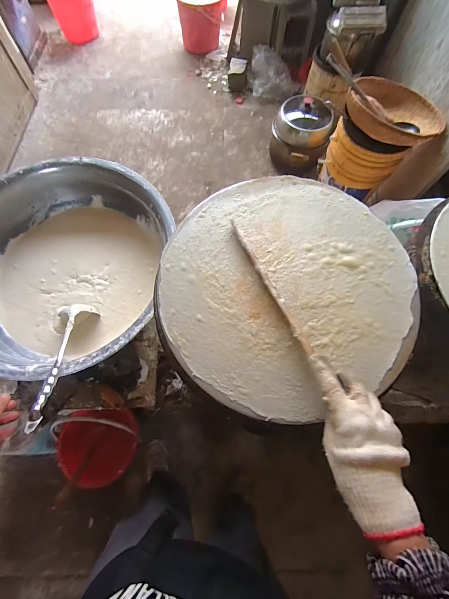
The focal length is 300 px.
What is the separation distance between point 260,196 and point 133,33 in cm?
221.2

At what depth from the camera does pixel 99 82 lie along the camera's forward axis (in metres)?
1.754

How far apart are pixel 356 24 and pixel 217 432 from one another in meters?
1.711

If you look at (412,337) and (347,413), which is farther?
(412,337)

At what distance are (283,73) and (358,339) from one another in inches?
71.05

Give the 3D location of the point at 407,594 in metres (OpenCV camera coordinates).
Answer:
(0.155, 0.249, 0.267)

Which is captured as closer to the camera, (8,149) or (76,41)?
(8,149)

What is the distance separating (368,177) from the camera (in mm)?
1218

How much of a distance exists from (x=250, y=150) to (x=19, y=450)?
1.639 meters

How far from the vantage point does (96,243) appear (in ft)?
2.608

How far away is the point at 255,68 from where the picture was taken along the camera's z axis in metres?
1.667

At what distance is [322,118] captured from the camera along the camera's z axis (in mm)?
1380

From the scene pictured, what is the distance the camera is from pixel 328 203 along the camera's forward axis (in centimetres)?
49.6

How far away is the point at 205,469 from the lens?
3.617 ft

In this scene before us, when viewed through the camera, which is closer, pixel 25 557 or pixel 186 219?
pixel 186 219

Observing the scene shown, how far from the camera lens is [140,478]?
1.087 meters

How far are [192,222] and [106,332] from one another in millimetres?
380

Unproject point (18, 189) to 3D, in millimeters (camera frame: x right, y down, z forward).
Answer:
(-533, -285, 741)

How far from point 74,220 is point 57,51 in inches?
73.11

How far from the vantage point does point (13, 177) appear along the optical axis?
725mm

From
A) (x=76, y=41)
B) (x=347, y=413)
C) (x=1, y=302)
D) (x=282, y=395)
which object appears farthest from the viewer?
(x=76, y=41)

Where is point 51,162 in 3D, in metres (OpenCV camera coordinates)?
(-0.445, -0.352, 0.734)

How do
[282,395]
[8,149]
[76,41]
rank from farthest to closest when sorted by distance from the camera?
[76,41] > [8,149] > [282,395]
